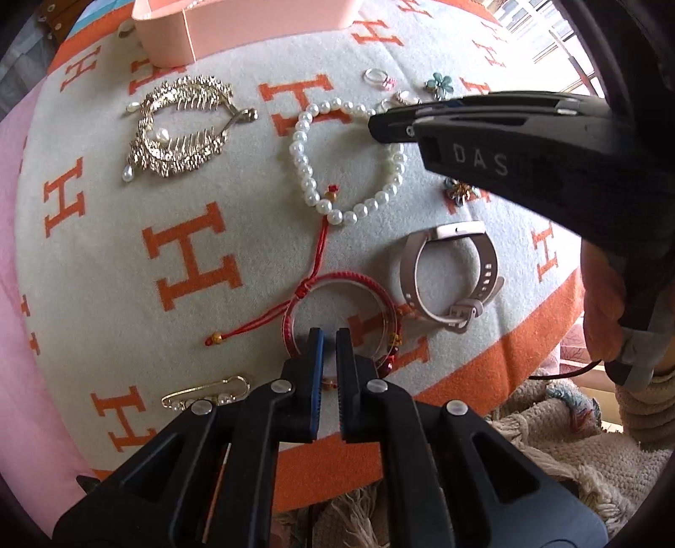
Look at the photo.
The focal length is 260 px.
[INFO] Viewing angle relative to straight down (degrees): 14 deg
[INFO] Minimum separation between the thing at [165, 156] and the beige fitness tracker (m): 0.106 m
